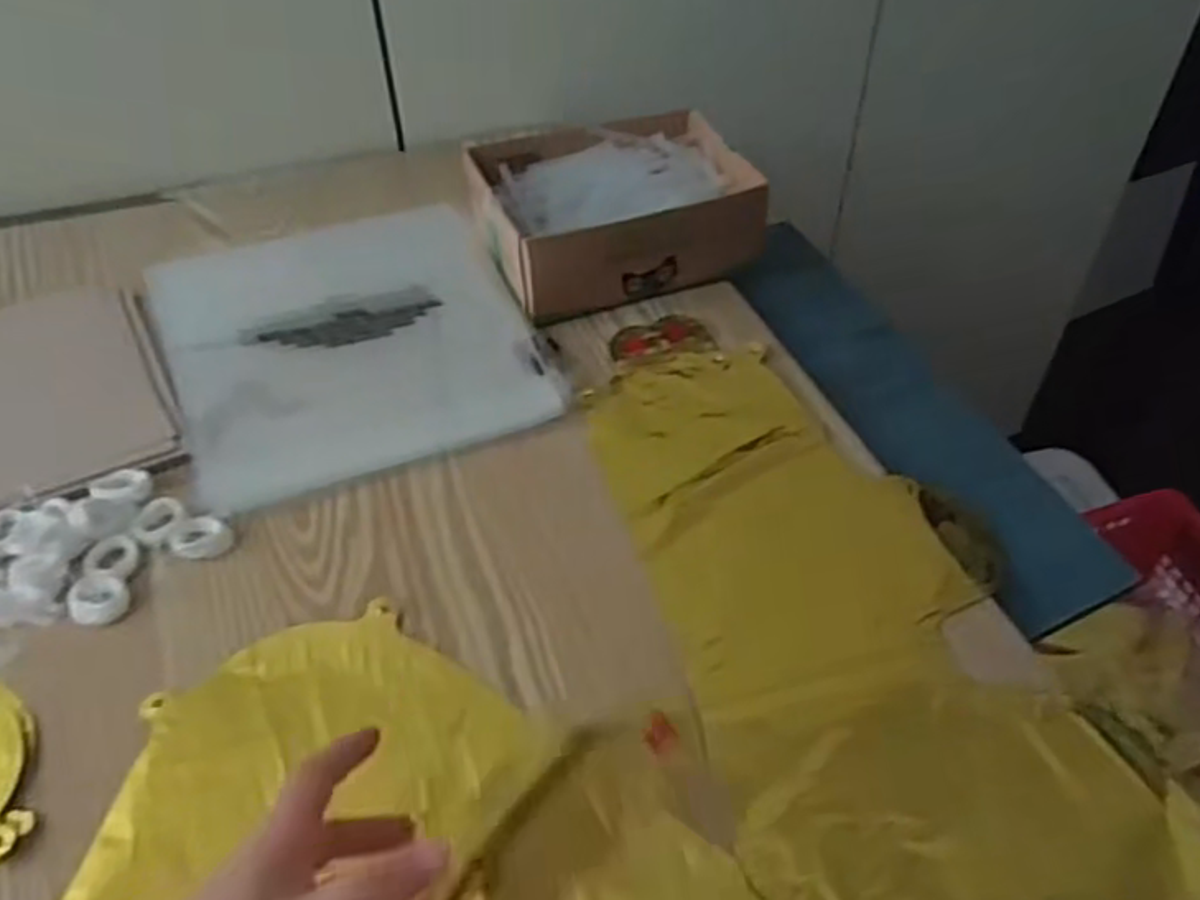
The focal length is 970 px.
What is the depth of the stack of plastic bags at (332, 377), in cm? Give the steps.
Opposite edges: (182, 436), (547, 347)
True size ≈ 24.0 cm
Size in pixels = √((547 − 182)² + (436 − 347)²) = 376 px
Depth = focal length × true size ÷ size in pixels = 970 × 24.0 ÷ 376 = 61.9 cm
